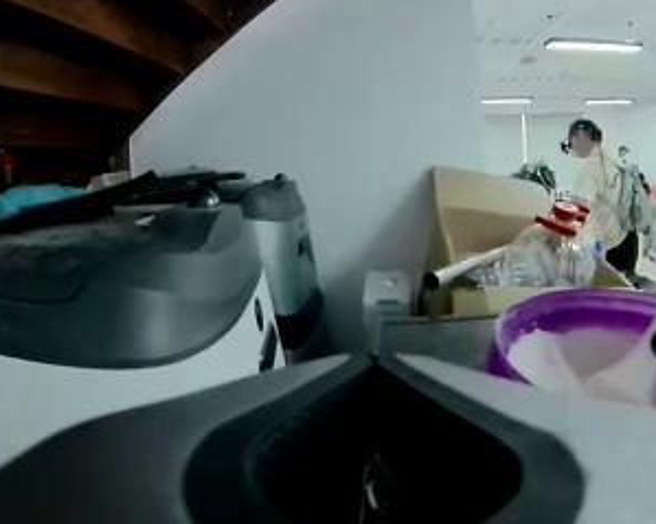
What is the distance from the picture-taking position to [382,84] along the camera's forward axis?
124.6cm

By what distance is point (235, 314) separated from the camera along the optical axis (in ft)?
1.30

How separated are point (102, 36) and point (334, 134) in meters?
0.95

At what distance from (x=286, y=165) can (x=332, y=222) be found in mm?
323

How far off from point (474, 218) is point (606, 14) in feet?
10.13

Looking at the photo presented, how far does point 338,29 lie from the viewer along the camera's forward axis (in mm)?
1180

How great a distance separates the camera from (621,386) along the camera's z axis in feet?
0.47

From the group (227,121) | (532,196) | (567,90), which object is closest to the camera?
(532,196)

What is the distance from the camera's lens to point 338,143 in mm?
1346

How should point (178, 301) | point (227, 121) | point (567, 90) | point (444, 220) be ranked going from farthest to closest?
1. point (567, 90)
2. point (227, 121)
3. point (444, 220)
4. point (178, 301)

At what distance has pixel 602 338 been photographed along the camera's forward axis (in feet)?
0.73

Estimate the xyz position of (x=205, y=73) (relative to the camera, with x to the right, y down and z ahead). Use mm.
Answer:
(-578, -820, 1304)

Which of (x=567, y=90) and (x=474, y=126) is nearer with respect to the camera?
(x=474, y=126)

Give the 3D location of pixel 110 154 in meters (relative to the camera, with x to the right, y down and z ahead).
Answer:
(-1.100, -0.487, 1.470)

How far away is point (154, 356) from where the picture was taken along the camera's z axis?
0.925 ft

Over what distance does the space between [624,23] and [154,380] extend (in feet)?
14.32

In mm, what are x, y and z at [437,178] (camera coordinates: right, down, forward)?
(453, -338, 1285)

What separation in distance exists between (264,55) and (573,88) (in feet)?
15.94

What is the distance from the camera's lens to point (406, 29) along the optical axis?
115.7 cm

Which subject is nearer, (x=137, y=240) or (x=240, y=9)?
(x=137, y=240)

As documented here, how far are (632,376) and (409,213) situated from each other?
131.5 centimetres

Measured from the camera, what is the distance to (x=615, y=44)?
6.867 feet

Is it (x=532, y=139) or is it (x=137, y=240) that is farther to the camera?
(x=532, y=139)
